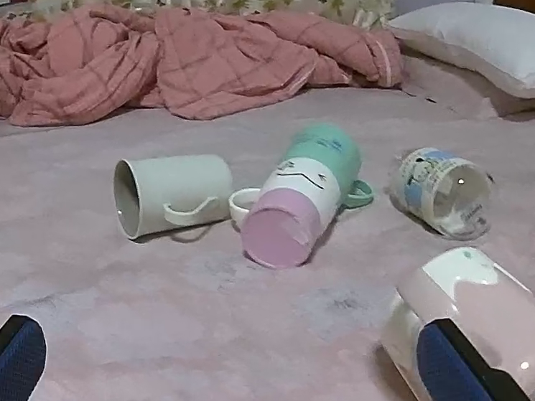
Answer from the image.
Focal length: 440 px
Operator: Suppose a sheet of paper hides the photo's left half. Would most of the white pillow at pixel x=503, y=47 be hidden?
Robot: no
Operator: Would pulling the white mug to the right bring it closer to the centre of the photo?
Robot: yes
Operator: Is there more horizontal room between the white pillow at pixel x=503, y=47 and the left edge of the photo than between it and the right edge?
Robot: yes
